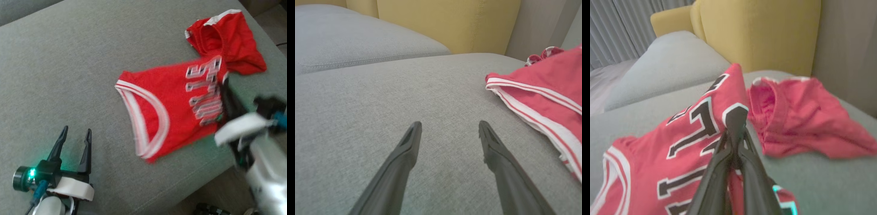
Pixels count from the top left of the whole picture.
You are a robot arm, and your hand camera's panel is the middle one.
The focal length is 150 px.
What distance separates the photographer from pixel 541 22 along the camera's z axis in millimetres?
646

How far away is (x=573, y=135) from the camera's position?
13.6cm

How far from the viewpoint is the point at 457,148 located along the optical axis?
132mm

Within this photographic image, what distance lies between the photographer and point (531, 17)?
66.7cm

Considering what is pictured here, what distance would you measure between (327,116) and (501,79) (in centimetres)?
20.9

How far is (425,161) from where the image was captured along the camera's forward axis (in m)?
0.119

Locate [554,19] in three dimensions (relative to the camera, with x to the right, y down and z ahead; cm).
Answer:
(51.5, -39.3, 60.7)

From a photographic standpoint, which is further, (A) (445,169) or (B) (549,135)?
(B) (549,135)

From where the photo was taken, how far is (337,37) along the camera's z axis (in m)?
0.527

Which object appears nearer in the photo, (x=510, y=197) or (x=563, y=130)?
(x=510, y=197)

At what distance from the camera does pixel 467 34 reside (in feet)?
2.062

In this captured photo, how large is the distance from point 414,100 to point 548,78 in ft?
0.600

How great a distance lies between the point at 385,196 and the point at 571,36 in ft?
3.250

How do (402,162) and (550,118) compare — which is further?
(550,118)

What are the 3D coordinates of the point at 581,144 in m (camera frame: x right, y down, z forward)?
(0.142, 0.036, 0.129)

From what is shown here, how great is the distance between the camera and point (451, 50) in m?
0.703

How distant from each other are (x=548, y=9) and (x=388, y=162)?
2.890 feet
